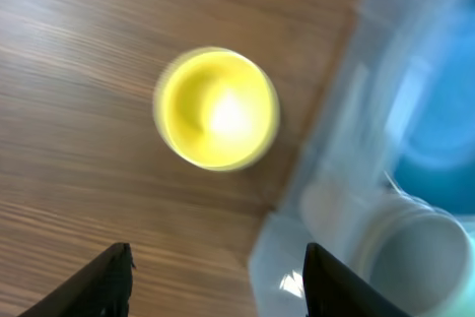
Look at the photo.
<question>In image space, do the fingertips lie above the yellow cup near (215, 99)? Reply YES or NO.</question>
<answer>NO.</answer>
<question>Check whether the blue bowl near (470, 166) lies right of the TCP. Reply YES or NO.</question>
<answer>YES</answer>
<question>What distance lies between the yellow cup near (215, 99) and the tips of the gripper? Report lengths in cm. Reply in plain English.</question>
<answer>Straight-line range from the fingertips to the yellow cup near (215, 99): 21.1 cm.</answer>
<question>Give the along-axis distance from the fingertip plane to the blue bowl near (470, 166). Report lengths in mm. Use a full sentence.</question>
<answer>Projected onto the approach axis, the distance from the fingertips to the blue bowl near (470, 166) comes to 209 mm.</answer>
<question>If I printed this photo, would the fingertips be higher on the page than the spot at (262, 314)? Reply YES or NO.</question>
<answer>YES.</answer>
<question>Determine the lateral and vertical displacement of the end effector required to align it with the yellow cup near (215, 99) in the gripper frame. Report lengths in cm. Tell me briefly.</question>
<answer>The gripper should go 0.4 cm left and 2.3 cm down.</answer>
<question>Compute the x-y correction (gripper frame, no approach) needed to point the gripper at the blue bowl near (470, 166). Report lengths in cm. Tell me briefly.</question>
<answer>Move the gripper 24.8 cm right and 9.1 cm down.</answer>
